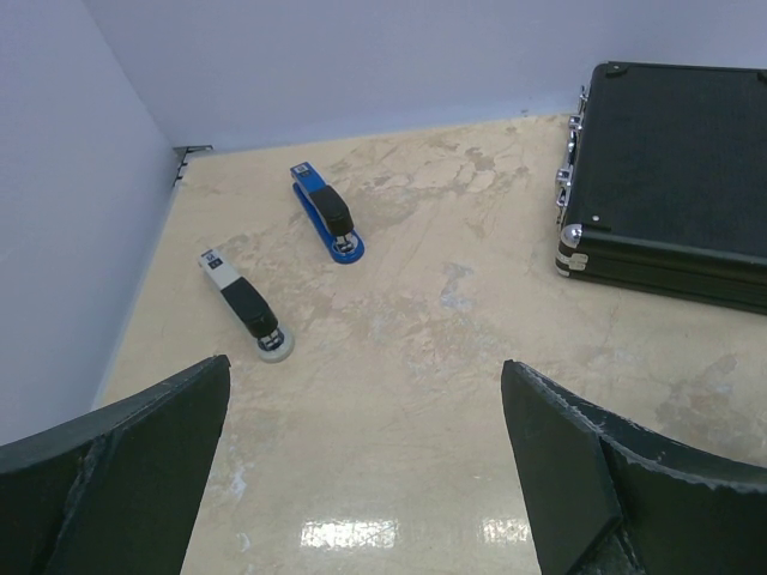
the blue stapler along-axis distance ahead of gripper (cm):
31
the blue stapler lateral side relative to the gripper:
left
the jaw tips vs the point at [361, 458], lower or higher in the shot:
higher
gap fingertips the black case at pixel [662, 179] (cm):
41
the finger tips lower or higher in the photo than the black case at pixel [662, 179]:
lower
